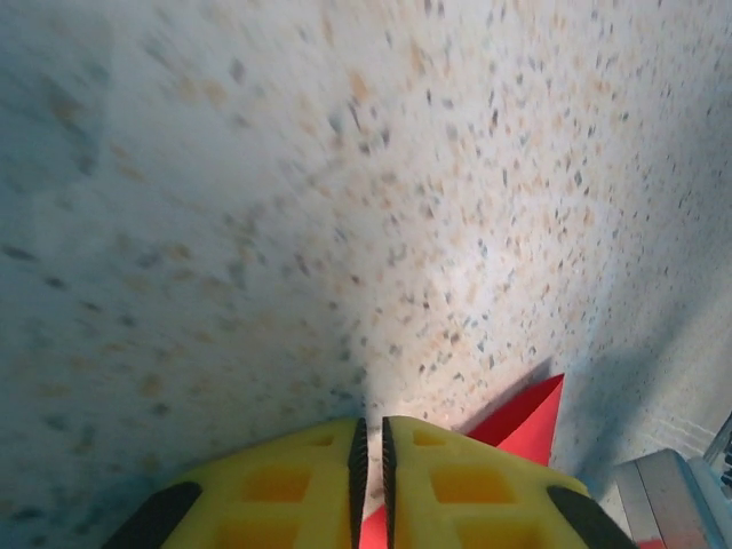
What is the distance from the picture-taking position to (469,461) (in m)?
0.069

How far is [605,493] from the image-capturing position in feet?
0.813

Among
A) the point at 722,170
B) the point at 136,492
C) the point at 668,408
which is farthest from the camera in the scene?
the point at 668,408

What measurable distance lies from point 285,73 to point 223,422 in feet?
0.177

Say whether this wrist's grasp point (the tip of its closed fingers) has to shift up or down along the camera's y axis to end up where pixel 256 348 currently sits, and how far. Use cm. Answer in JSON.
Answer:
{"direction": "up", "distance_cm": 2.2}

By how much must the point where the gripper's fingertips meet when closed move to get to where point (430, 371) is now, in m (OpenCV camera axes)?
(0.014, -0.012, 0.011)

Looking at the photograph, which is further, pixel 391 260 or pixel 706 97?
pixel 706 97

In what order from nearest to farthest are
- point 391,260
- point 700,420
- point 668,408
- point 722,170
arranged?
point 391,260 → point 722,170 → point 668,408 → point 700,420

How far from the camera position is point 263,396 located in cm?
7.5

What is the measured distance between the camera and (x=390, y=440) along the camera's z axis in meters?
0.078

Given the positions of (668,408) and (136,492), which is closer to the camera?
(136,492)

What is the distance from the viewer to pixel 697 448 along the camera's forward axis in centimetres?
42.9

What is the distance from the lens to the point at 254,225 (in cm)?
6.5

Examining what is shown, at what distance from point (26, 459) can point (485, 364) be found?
0.324ft

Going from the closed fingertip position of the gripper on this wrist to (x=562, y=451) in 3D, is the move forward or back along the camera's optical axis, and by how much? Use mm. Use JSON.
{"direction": "forward", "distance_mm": 87}

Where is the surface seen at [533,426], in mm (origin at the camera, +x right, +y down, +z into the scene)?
(51, 47, 136)

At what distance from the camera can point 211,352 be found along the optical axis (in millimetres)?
67

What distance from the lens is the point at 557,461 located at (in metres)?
0.180

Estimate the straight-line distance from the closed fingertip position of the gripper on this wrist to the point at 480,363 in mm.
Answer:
40

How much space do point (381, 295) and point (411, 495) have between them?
3.7 centimetres

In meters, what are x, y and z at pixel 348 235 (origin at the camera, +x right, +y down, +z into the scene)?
(-0.003, -0.007, 0.077)

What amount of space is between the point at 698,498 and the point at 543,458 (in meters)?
0.050

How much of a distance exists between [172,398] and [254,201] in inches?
1.23

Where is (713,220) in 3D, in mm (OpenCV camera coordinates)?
(179, -28, 227)

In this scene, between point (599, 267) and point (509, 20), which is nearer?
point (509, 20)

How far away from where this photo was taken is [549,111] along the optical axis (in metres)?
0.105

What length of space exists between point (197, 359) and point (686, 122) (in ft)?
0.620
